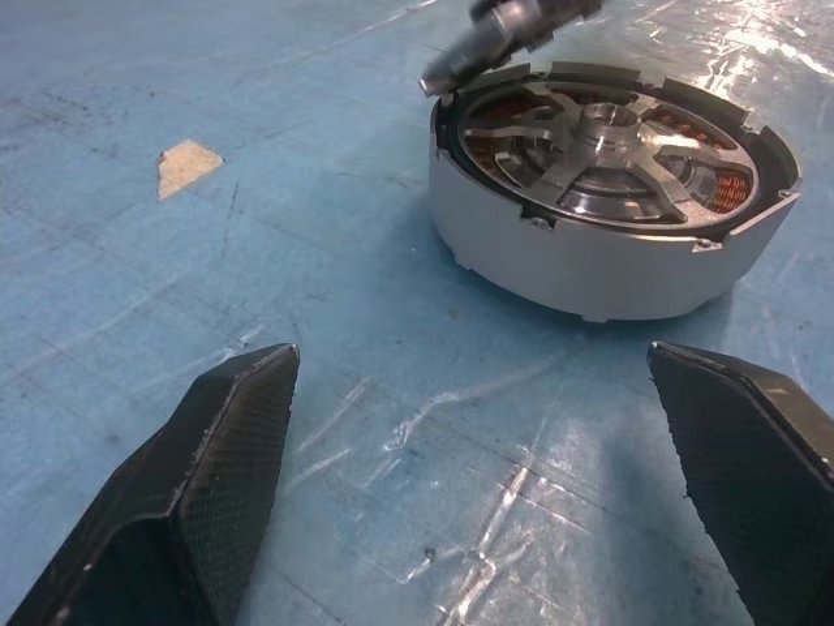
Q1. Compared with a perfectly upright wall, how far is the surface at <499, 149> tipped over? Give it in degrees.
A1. 84

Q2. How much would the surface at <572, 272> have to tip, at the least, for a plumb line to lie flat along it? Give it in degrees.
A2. 3

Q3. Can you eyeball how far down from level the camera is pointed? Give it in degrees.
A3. 46

